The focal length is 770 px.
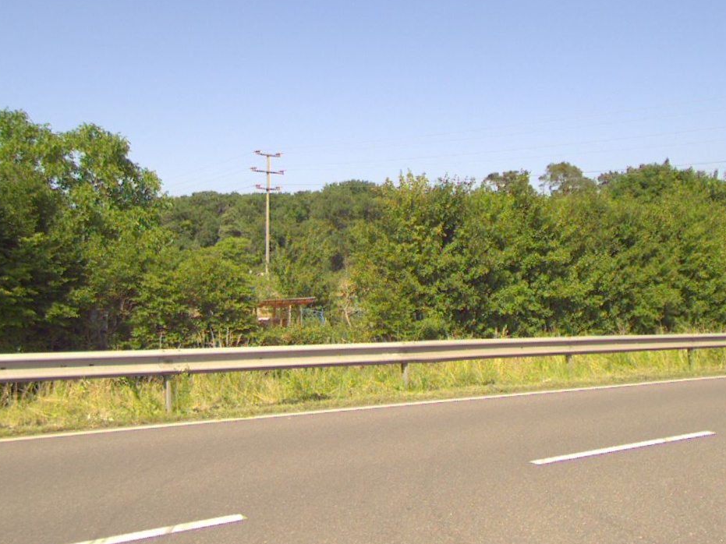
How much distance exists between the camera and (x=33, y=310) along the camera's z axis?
17.0 meters

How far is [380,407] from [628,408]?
321cm

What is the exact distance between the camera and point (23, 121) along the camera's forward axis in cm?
2299

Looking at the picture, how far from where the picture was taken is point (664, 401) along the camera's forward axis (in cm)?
1098

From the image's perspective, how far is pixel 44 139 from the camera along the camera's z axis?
22.3 meters

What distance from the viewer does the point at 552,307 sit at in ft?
95.0

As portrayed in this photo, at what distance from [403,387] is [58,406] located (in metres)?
4.90

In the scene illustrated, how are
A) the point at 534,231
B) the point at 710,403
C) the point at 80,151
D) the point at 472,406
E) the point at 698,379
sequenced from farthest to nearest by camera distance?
the point at 534,231, the point at 80,151, the point at 698,379, the point at 710,403, the point at 472,406

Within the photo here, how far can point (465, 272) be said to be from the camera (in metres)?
25.3

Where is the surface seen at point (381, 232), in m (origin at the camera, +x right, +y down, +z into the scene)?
(0.57, -1.23, 25.21)

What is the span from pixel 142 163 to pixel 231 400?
1793cm

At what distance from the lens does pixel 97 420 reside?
8308 millimetres

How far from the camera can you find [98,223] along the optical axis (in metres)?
23.3

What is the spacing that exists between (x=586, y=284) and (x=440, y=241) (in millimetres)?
7106

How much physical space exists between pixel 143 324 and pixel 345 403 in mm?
11050

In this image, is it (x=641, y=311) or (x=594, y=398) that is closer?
(x=594, y=398)

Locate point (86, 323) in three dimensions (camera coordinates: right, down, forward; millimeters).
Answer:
(-7132, 1275, 19250)

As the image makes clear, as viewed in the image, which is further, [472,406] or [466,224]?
[466,224]

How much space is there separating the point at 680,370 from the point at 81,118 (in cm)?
1871

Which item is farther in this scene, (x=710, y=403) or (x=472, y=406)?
(x=710, y=403)

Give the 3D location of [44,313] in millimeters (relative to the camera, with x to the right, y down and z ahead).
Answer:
(-7375, 927, 17119)

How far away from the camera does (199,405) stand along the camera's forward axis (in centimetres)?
943

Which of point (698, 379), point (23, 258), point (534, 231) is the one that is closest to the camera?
point (698, 379)
